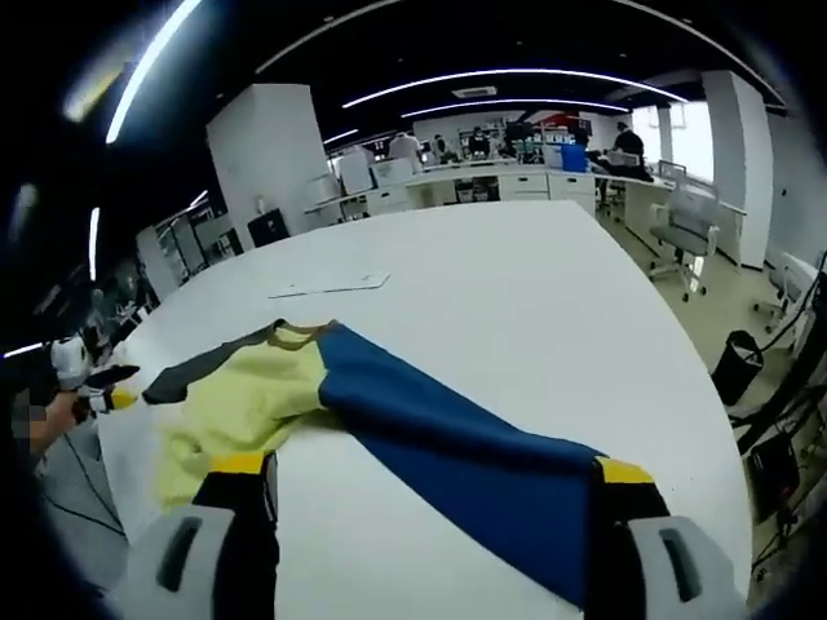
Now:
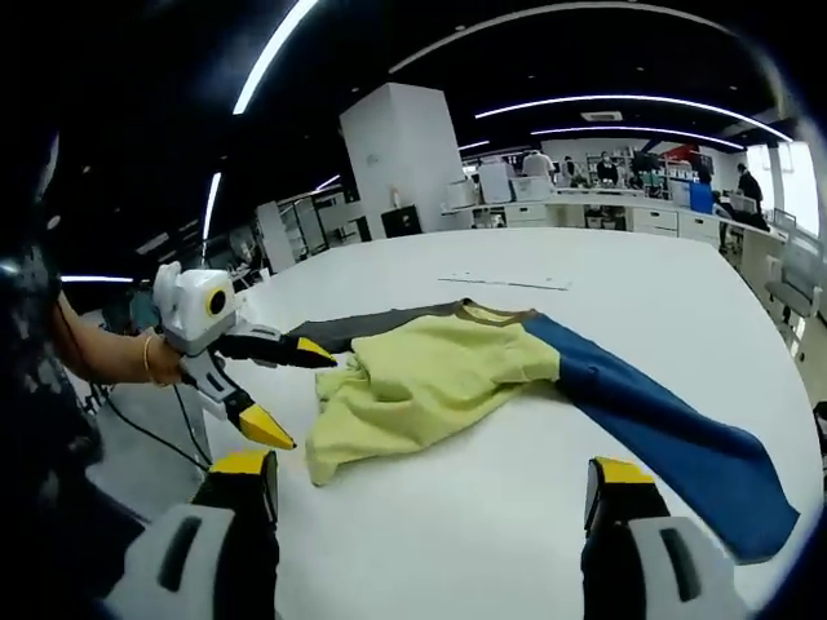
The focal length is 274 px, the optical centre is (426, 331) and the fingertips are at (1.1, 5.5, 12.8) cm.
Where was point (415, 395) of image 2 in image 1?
[202, 444]
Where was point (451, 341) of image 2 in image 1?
[253, 375]
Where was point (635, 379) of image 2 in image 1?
[415, 393]
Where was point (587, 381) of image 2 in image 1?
[351, 408]
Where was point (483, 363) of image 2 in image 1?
[267, 399]
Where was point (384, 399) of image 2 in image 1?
[196, 450]
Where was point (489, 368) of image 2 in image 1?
[268, 404]
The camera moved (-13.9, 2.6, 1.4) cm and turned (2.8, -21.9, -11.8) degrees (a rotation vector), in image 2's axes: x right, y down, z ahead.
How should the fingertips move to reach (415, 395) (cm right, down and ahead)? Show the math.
Match in image 1: (202, 444)
Lens distortion: too large to triangulate
Depth ≈ 23.7 cm
Right of the camera ≈ -1.0 cm
Down from the camera ≈ 5.7 cm
From the fingertips = (right, down, depth) − fingertips = (-1.0, 5.7, 23.7) − (1.1, 5.5, 12.8) = (-2.1, 0.2, 10.9) cm
Would closing now pinch that exact spot? no
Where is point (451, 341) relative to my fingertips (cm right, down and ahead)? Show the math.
Match in image 1: (253, 375)
Lens distortion: too large to triangulate
Depth ≈ 33.6 cm
Right of the camera = (x − centre x) × depth ÷ focal length = (451 − 426) × 33.6 ÷ 274 = 3.1 cm
Down from the camera = (y − centre y) × depth ÷ focal length = (341 − 331) × 33.6 ÷ 274 = 1.2 cm
From the fingertips = (right, down, depth) − fingertips = (3.1, 1.2, 33.6) − (1.1, 5.5, 12.8) = (2.0, -4.3, 20.8) cm
Would closing now pinch that exact spot? no
